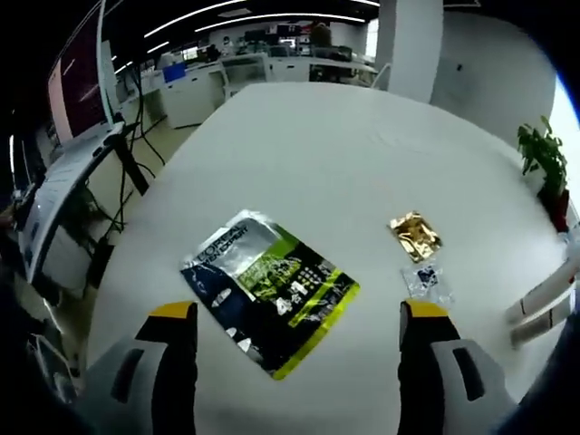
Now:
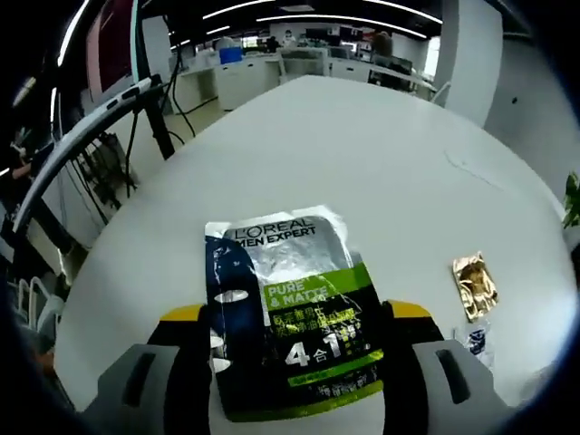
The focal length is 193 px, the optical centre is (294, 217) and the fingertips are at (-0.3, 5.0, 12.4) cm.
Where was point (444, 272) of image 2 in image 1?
[383, 231]
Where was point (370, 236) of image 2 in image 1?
[313, 220]
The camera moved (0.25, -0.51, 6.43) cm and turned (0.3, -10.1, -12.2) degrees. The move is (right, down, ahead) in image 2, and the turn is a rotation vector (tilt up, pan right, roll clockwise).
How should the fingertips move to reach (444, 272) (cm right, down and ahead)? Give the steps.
Same point in image 1: (383, 231)
Lens distortion: too large to triangulate
Depth by eye ≈ 13.2 cm
Right of the camera ≈ 13.9 cm
Down from the camera ≈ 5.0 cm
From the fingertips = (right, down, depth) − fingertips = (13.9, 5.0, 13.2) − (-0.3, 5.0, 12.4) = (14.2, 0.0, 0.8) cm
If I closed now, would that point be between the fingertips? no
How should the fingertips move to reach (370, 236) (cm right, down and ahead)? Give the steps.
Same point in image 1: (313, 220)
Lens distortion: too large to triangulate
Depth by eye ≈ 16.2 cm
Right of the camera ≈ 6.8 cm
Down from the camera ≈ 1.7 cm
From the fingertips = (right, down, depth) − fingertips = (6.8, 1.7, 16.2) − (-0.3, 5.0, 12.4) = (7.1, -3.3, 3.8) cm
If I closed now, would that point be between the fingertips? no
